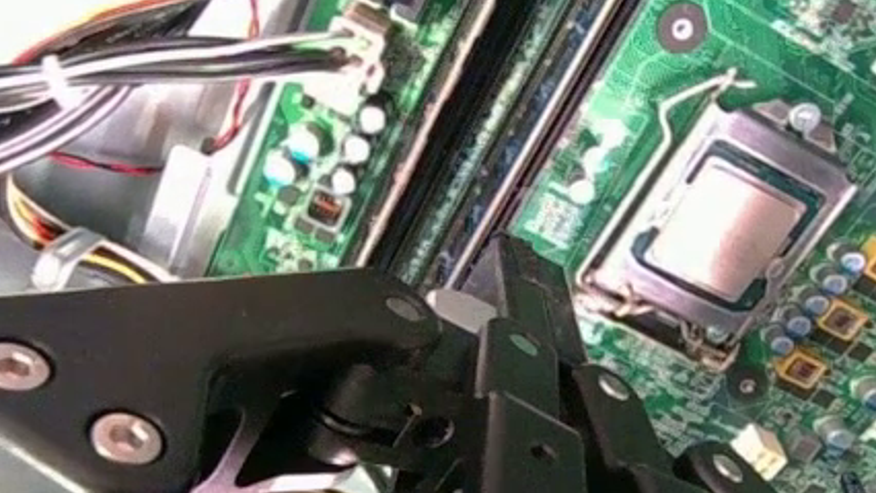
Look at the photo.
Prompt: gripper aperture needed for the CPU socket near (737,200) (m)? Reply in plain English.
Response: The breadth of the CPU socket near (737,200) is about 0.049 m.

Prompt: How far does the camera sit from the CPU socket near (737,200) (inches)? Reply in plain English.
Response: The CPU socket near (737,200) lies at roughly 8.2 in from the camera.

